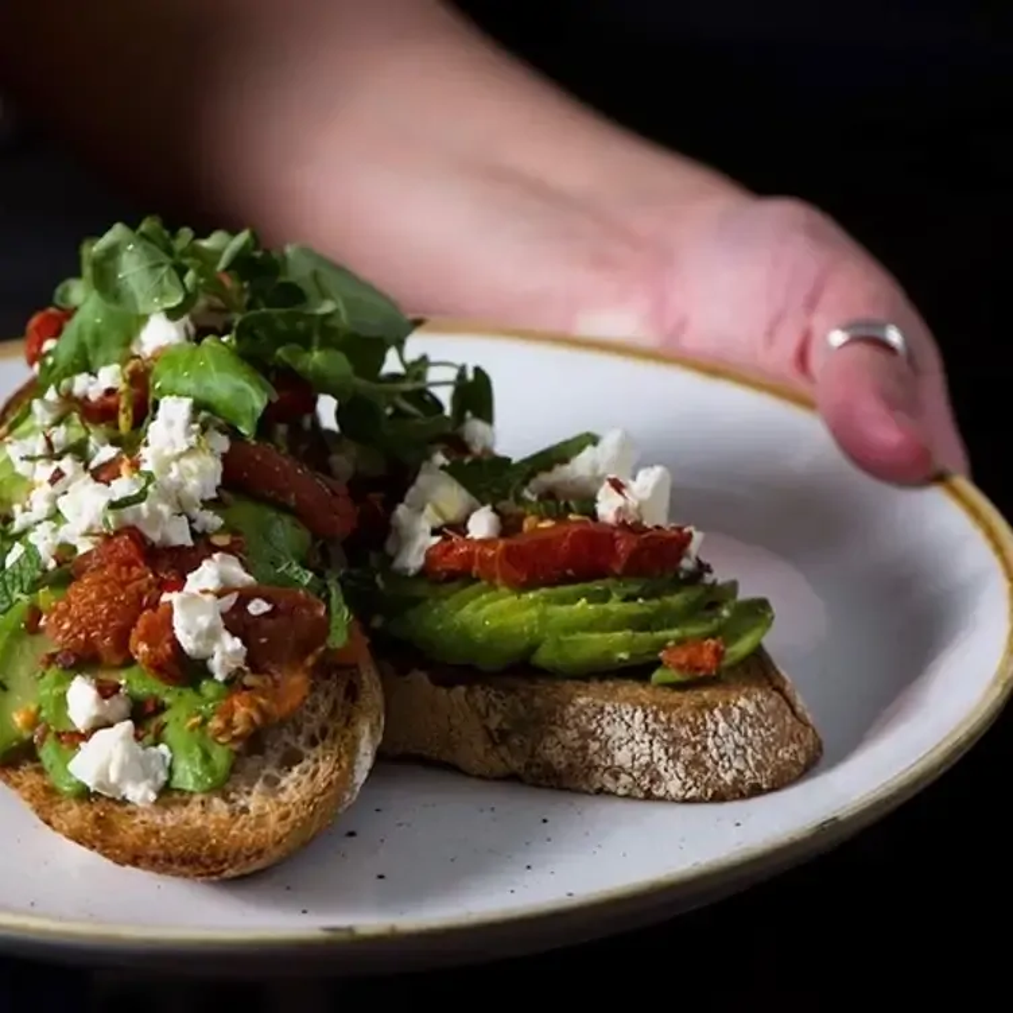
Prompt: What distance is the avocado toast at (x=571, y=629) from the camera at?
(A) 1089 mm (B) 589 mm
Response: B

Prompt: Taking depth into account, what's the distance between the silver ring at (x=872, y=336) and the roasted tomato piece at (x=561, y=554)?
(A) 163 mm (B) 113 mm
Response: A

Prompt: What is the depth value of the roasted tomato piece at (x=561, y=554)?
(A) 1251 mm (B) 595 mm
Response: B

